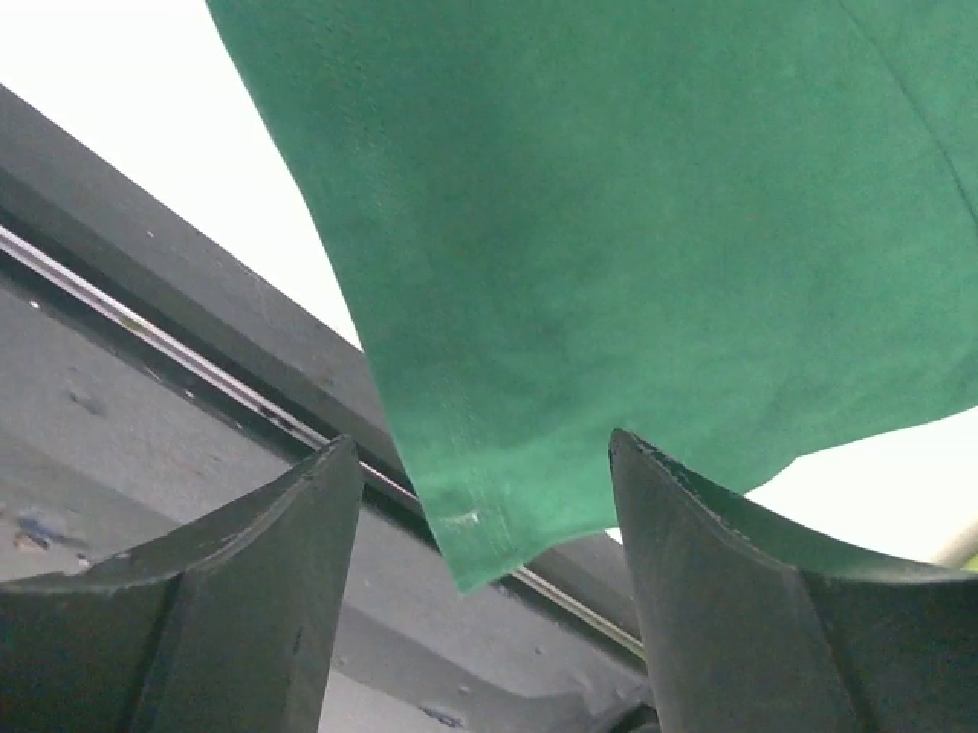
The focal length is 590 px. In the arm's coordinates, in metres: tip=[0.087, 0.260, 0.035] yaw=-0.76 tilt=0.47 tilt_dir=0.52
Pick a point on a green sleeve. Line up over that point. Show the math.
Green sleeve: at (505, 306)
Where the gripper would land: (473, 397)
Offset right in the image ≈ 0.010 m
Offset up in the image ≈ 0.027 m
Image right, in the arm's axes = (cos(yaw), sin(yaw)) = (cos(-0.76), sin(-0.76)) = (0.725, -0.689)
Image up, in the arm's axes = (-sin(yaw), cos(yaw)) = (0.689, 0.725)
Move = offset right * image right + offset up * image up = 0.010 * (0.725, -0.689) + 0.027 * (0.689, 0.725) = (0.026, 0.013) m
Goal = tip + move = (0.087, 0.260) + (0.026, 0.013) = (0.113, 0.273) m
Length of the move = sqrt(0.026^2 + 0.013^2) = 0.029 m
Lined up to begin with (within 0.02 m)? 0.029 >= 0.02, so no
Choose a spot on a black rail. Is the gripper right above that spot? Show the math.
Black rail: at (138, 260)
Where the gripper would land: (473, 397)
Offset right in the image ≈ -0.082 m
Offset up in the image ≈ 0.044 m
Image right, in the arm's axes = (cos(yaw), sin(yaw)) = (cos(-0.76), sin(-0.76)) = (0.725, -0.689)
Image up, in the arm's axes = (-sin(yaw), cos(yaw)) = (0.689, 0.725)
Move = offset right * image right + offset up * image up = -0.082 * (0.725, -0.689) + 0.044 * (0.689, 0.725) = (-0.029, 0.088) m
Goal = tip + move = (0.087, 0.260) + (-0.029, 0.088) = (0.058, 0.348) m
Length of the move = sqrt((-0.029)^2 + 0.088^2) = 0.093 m
Lined up (within 0.02 m)? 0.093 >= 0.02, so no
